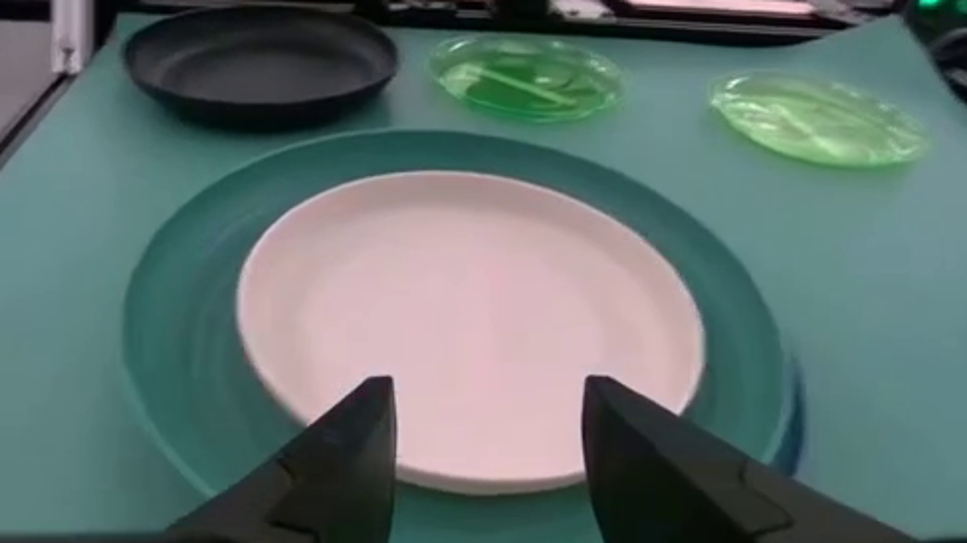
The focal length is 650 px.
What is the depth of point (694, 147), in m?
0.458
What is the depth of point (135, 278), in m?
0.250
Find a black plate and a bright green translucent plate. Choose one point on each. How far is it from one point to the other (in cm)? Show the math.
Black plate: pixel (264, 68), depth: about 48.5 cm
Bright green translucent plate: pixel (811, 117), depth: about 49.7 cm
Gap across the image: about 42.2 cm
Depth gap = 49.7 - 48.5 = 1.2 cm
Straight-line distance = sqrt(gap across the image^2 + depth gap^2) = sqrt(42.2^2 + 1.2^2) = 42.2 cm
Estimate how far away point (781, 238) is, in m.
0.382
